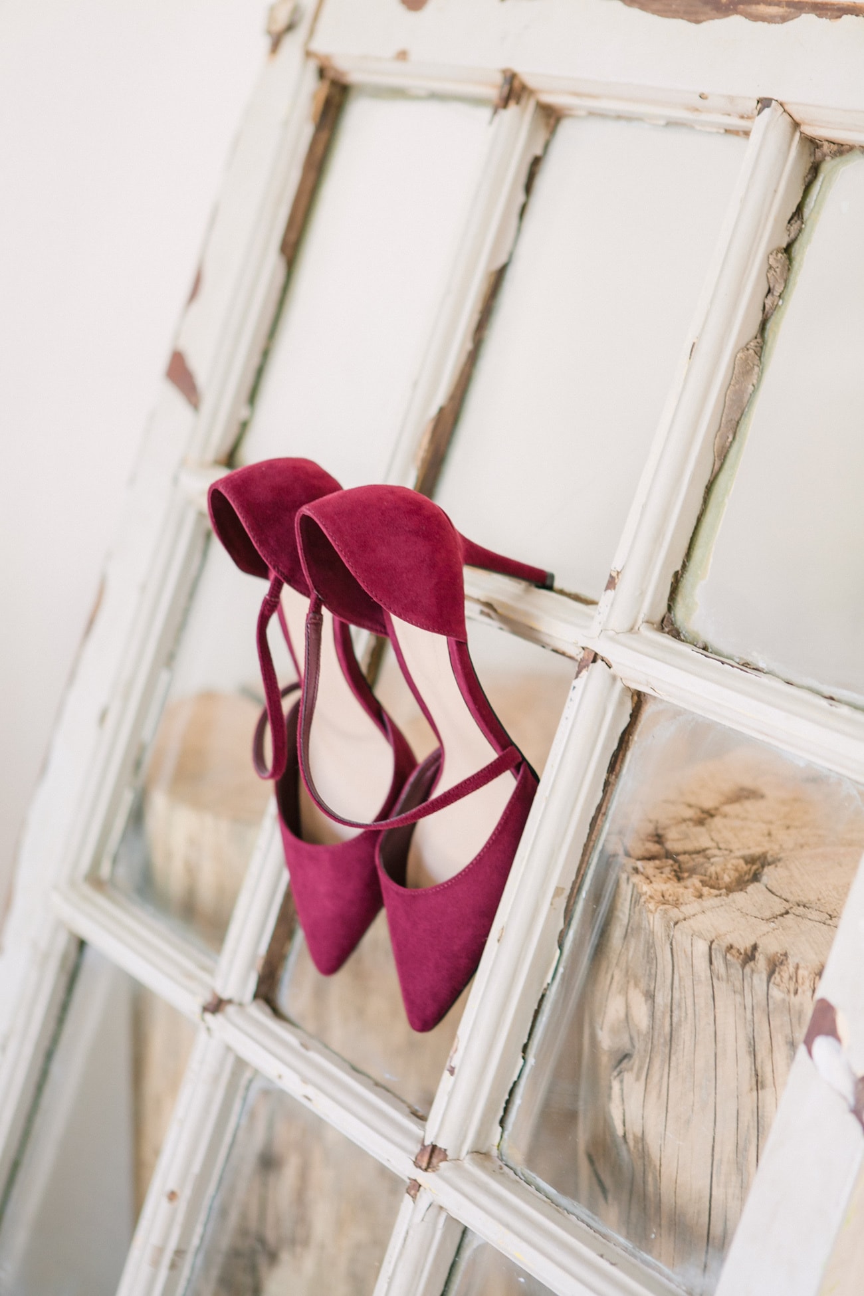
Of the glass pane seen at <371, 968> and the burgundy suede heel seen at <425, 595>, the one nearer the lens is the burgundy suede heel.
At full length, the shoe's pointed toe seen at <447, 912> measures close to 12.0 centimetres.
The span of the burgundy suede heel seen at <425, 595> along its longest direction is 22.4 centimetres.
